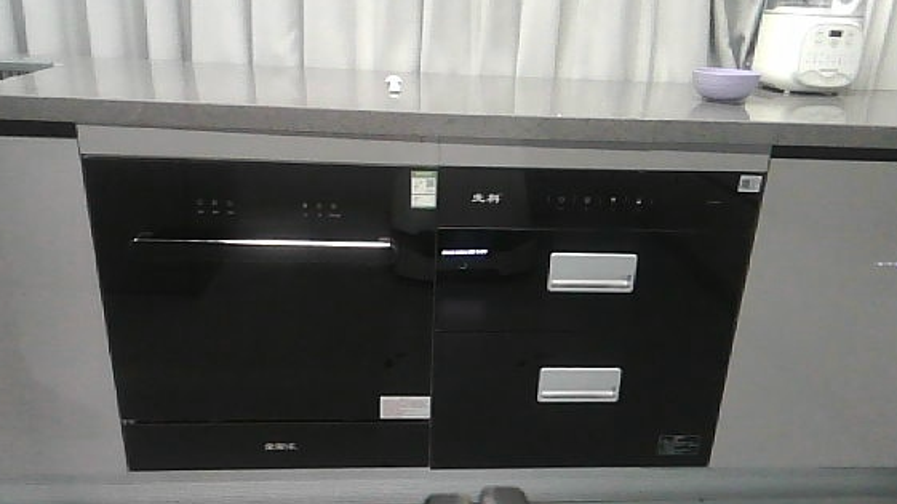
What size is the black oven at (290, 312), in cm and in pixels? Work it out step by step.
Physical span: about 57.5 cm
Edge pixels: (106, 312), (430, 312)
Span in pixels = 430 - 106 = 324 px
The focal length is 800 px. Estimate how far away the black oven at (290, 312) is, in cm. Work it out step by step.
Distance = focal length * physical span / span in pixels = 800 * 57.5 / 324 = 142.0 cm
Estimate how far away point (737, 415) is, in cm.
165.1
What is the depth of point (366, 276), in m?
1.448
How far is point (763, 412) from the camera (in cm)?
165.1
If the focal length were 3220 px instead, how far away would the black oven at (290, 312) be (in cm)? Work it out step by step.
Distance = focal length * physical span / span in pixels = 3220 * 57.5 / 324 = 571.5 cm
